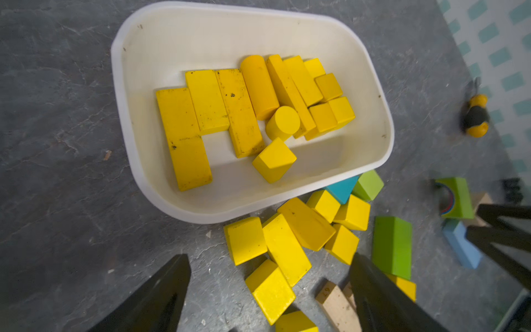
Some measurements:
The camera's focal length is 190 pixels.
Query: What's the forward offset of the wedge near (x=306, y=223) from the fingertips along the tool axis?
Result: About 7.8 centimetres
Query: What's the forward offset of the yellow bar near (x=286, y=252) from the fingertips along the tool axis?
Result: About 6.2 centimetres
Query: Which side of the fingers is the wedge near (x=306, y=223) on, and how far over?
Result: Right 3.9 centimetres
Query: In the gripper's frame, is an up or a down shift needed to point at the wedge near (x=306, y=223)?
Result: Down
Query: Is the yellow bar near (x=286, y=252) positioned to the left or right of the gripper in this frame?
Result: Right
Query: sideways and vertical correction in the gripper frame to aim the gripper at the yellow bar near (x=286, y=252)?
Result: Right 1.8 centimetres, down 6.9 centimetres
